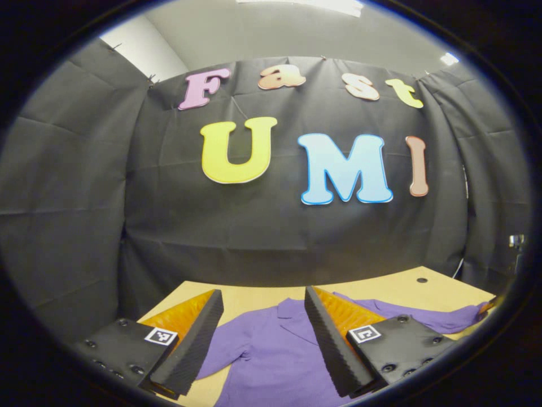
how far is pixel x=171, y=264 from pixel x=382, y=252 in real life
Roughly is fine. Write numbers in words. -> Forty-one inches.
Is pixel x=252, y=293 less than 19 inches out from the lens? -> Nope.
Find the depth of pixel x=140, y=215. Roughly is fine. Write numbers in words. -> Thirty-two inches.
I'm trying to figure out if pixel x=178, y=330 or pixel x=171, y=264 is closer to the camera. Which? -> Pixel x=178, y=330.
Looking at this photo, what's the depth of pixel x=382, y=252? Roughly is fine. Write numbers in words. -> Twenty-seven inches.
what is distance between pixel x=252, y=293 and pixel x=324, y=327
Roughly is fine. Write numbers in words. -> Twenty-six inches.
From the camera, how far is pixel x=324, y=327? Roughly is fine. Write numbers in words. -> Three inches.
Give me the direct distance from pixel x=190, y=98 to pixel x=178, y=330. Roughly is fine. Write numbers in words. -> Fifty inches.
